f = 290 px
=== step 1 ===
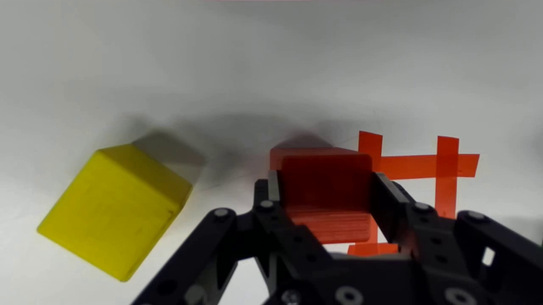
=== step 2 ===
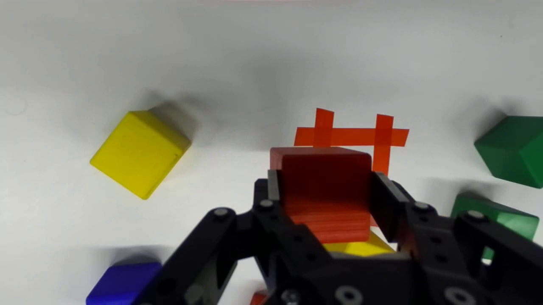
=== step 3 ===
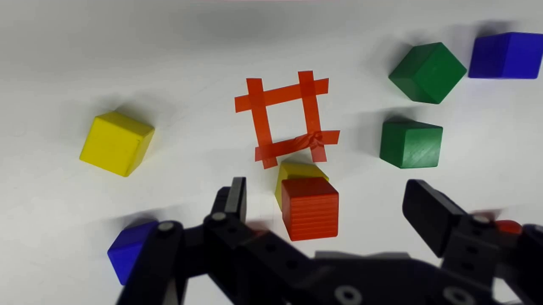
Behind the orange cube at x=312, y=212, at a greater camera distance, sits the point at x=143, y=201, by 0.08 m.
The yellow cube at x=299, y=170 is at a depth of 0.35 m.
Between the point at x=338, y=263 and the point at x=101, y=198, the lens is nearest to the point at x=338, y=263.
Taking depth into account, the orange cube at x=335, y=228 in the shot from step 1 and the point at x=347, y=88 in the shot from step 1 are 0.10 m apart.
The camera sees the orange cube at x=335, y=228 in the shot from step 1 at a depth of 0.16 m.
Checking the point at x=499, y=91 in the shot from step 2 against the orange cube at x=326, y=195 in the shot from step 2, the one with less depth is the orange cube at x=326, y=195 in the shot from step 2.
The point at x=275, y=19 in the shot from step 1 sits 0.19 m from the camera.
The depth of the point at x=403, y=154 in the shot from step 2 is 0.30 m.
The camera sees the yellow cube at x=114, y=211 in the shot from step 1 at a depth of 0.14 m.
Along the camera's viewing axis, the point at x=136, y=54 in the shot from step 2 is 0.25 m out.
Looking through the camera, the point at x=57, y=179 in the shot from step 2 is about 0.26 m away.
